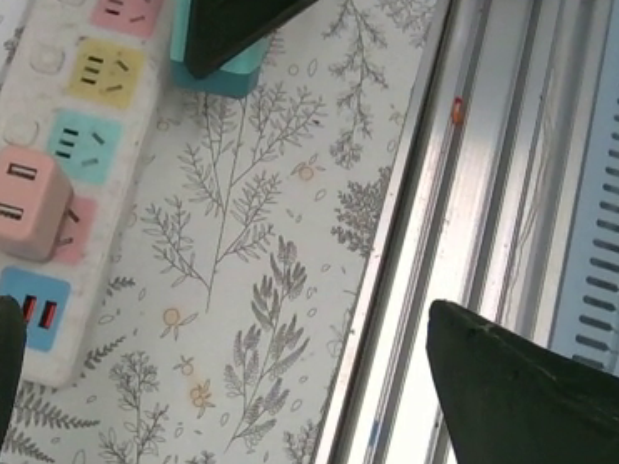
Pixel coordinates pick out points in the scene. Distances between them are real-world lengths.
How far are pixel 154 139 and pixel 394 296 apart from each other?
155mm

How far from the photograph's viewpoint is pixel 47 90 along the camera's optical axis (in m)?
0.32

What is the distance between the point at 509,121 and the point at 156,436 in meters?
0.27

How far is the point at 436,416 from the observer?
34.7 cm

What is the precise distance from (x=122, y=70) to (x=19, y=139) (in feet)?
0.21

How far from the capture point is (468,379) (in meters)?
0.13

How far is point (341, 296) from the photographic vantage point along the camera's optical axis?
35.1cm

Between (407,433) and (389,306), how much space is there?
6.5 centimetres

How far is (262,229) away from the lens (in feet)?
1.16

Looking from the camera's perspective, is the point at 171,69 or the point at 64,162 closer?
the point at 64,162

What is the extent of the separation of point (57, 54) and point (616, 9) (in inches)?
13.14

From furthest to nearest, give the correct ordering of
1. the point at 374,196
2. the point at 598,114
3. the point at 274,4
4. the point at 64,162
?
the point at 598,114
the point at 374,196
the point at 64,162
the point at 274,4

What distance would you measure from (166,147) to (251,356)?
0.400 ft

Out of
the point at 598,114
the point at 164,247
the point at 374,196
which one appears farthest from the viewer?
the point at 598,114

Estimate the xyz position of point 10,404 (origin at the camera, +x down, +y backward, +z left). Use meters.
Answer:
(0.038, -0.134, 0.064)

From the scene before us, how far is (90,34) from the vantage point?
329 millimetres

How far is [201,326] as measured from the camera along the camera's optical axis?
0.33 metres

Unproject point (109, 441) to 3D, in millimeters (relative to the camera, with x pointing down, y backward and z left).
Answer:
(104, -312, 99)

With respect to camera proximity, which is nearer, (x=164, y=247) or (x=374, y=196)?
(x=164, y=247)

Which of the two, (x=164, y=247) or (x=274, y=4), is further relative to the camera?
(x=164, y=247)

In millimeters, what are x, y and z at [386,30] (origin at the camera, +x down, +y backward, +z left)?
(-119, -394, -44)

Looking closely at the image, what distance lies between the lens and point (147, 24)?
336 millimetres

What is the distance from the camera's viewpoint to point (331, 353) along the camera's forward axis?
34.3 cm
